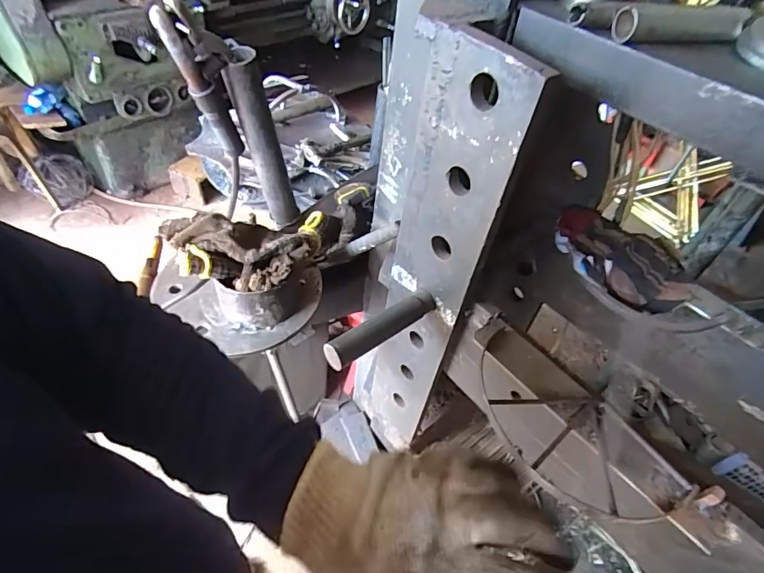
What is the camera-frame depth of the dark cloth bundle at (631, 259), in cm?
62.7
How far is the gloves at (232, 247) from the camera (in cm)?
59.6
